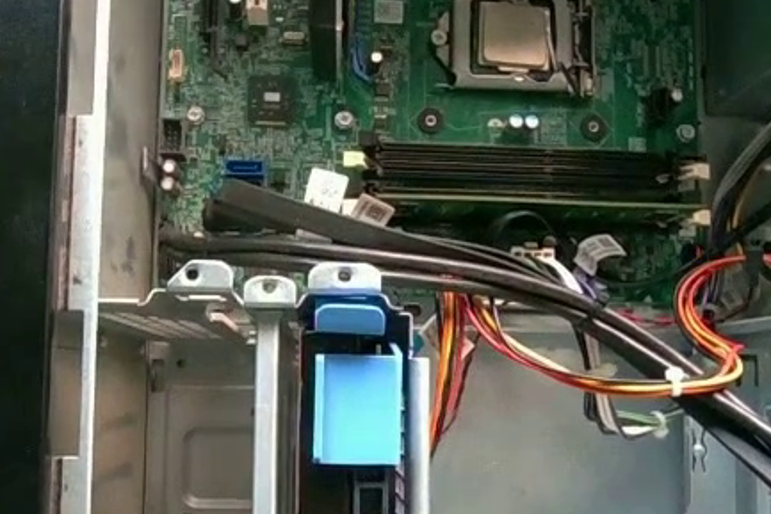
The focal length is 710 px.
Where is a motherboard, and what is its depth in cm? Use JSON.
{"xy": [483, 63], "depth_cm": 32.1}
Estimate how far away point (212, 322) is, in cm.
23.0
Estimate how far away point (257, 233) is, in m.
0.26
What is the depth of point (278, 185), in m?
0.32
